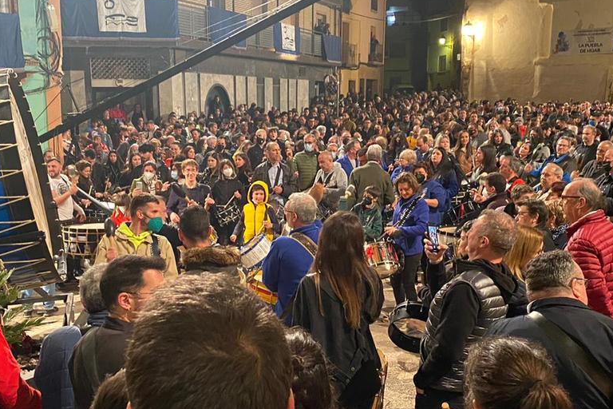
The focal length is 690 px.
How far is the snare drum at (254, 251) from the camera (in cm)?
442.6
